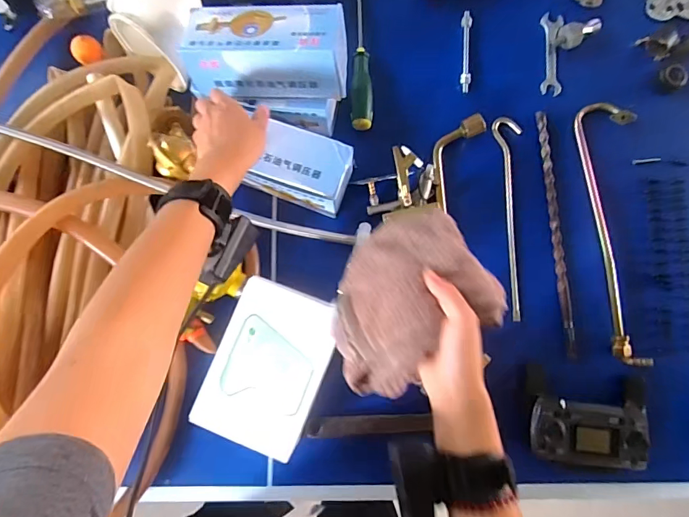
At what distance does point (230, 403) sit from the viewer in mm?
490

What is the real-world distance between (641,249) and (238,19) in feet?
1.965

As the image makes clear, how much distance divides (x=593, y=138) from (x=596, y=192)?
81 mm

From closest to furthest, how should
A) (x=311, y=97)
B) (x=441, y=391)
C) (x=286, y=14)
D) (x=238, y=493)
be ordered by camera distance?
(x=441, y=391) < (x=286, y=14) < (x=311, y=97) < (x=238, y=493)

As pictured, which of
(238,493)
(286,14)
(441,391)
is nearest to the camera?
(441,391)

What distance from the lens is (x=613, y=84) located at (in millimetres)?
608

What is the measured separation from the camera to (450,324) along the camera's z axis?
0.376 m

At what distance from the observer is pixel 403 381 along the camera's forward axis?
15.92 inches

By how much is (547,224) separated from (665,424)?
0.964ft

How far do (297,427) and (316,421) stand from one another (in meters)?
0.084

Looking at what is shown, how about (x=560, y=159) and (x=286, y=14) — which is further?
(x=560, y=159)

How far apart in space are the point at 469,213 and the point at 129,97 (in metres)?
0.473

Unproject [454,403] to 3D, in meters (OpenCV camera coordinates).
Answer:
(0.093, 0.122, 0.362)

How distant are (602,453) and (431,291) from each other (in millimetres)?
340

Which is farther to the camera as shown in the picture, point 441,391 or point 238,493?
point 238,493

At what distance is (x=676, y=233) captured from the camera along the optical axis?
1.924ft

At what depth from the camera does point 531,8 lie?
2.107 feet

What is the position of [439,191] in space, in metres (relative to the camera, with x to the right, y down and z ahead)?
(0.132, -0.092, 0.600)

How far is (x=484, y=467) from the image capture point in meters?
0.344

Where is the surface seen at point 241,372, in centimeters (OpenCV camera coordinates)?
(-11.8, 13.1, 49.6)

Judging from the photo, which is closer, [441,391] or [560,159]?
[441,391]

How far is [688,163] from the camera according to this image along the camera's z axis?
599 millimetres

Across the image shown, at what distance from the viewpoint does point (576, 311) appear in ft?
1.876
